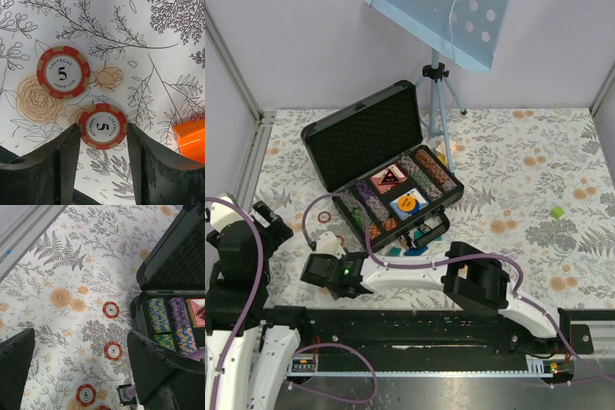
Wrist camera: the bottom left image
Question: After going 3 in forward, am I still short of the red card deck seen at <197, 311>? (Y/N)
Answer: Y

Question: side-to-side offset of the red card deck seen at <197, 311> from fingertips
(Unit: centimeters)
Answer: Just about 25.7 cm right.

